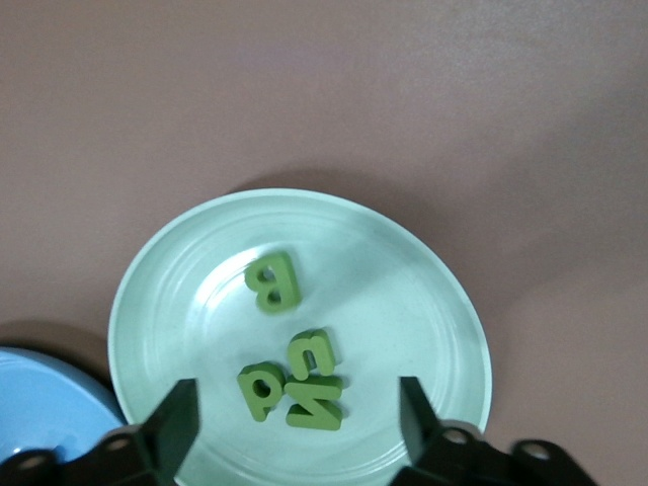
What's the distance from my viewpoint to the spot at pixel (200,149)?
20.4 cm

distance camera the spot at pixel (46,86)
20.9 cm

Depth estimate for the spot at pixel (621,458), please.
21.1 cm

